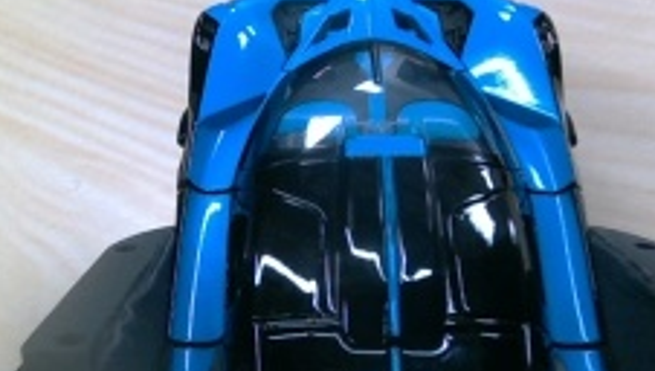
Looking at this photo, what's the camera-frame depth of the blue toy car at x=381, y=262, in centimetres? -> That's 7.2 centimetres.
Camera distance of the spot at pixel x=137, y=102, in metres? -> Maybe 0.191 metres.
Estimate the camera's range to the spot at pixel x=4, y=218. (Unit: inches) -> 6.9 inches from the camera.
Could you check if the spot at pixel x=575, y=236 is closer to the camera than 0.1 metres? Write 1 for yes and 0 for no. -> 1
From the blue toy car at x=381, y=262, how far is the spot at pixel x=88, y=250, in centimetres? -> Looks like 11.3 centimetres.
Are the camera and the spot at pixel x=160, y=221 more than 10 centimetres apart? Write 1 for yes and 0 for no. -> 1
